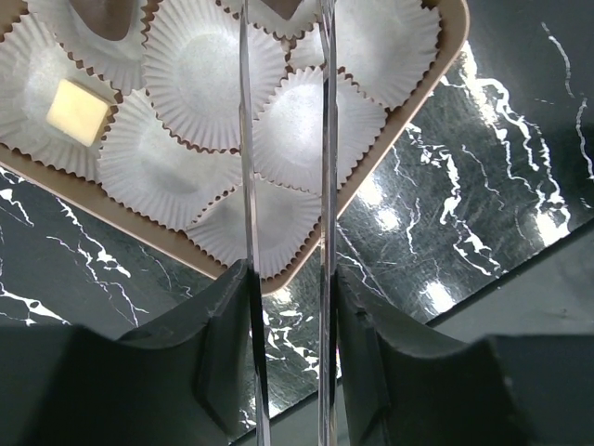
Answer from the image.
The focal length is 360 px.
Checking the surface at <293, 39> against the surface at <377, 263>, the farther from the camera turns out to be the surface at <377, 263>.
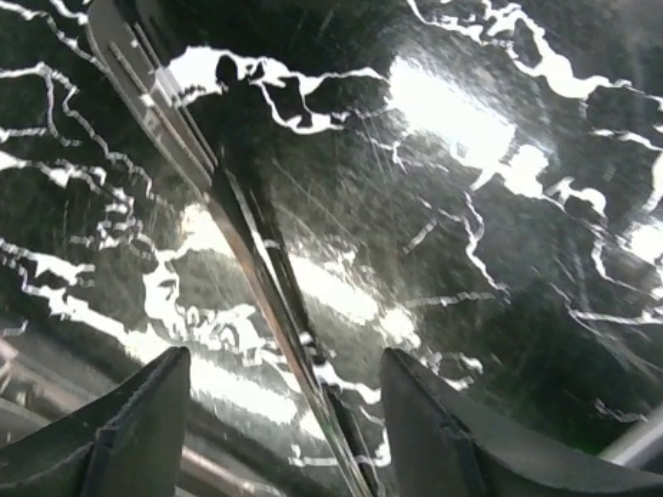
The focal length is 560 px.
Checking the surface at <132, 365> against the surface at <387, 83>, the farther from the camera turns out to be the surface at <132, 365>.
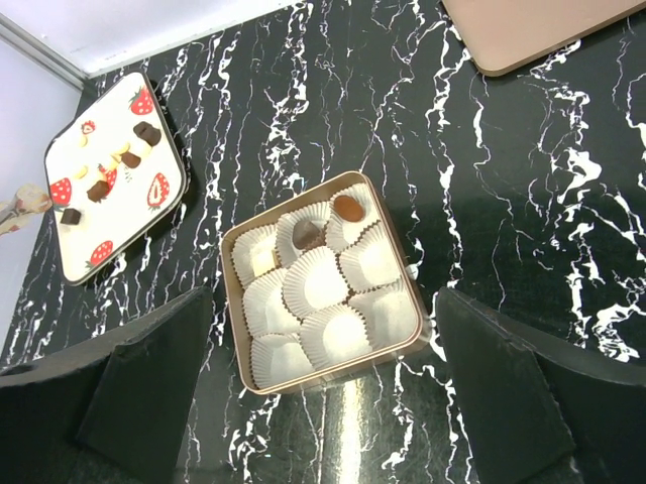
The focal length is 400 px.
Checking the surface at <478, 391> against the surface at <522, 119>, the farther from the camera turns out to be the surface at <522, 119>.
